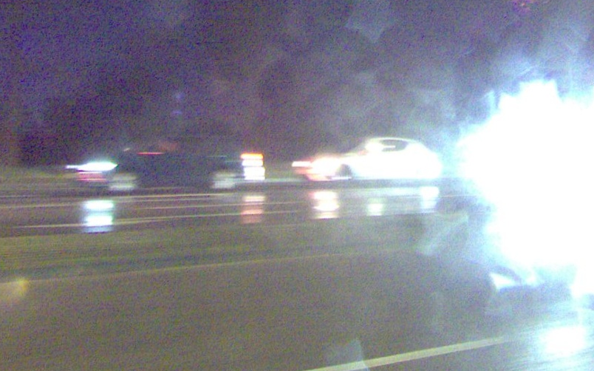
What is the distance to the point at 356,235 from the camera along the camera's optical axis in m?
9.05

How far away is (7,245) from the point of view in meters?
7.66

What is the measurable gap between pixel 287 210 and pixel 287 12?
21593 millimetres

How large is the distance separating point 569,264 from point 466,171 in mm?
23057

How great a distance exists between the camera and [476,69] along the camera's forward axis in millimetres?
48379

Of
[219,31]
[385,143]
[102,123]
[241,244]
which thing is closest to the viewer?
[241,244]

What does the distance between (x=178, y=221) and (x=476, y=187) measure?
9.61 m

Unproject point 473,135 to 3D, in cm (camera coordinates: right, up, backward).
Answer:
(1077, 293, -4403)

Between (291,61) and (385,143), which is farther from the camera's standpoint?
(291,61)

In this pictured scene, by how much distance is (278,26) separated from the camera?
3214 centimetres

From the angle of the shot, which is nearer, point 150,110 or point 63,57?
point 63,57

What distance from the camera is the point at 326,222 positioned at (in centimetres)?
974

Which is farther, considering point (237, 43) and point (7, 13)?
point (237, 43)

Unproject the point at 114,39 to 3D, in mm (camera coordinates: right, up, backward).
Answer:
(-8609, 6616, -34041)

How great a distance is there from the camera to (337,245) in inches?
344

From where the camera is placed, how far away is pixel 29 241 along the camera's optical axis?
7.91m

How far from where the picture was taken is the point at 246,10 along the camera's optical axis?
32414mm

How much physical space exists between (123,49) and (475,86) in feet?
79.4

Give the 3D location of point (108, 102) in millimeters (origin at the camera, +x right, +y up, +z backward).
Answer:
(-9112, 3888, -35209)

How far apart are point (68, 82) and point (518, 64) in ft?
91.9

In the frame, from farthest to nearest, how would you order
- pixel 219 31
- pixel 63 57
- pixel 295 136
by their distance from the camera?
pixel 295 136 > pixel 219 31 > pixel 63 57

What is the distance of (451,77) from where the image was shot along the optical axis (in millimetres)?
46379

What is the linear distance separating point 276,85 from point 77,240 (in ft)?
94.0
